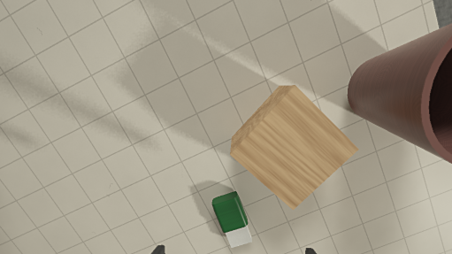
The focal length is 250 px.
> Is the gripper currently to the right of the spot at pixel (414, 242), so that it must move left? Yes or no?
No
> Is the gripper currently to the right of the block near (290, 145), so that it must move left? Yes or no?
No
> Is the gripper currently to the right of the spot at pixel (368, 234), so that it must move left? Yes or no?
No
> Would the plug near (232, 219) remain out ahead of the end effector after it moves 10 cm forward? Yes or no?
No
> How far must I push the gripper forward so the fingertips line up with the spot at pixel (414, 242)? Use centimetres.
~6.7 cm
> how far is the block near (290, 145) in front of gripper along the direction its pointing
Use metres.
~0.012 m
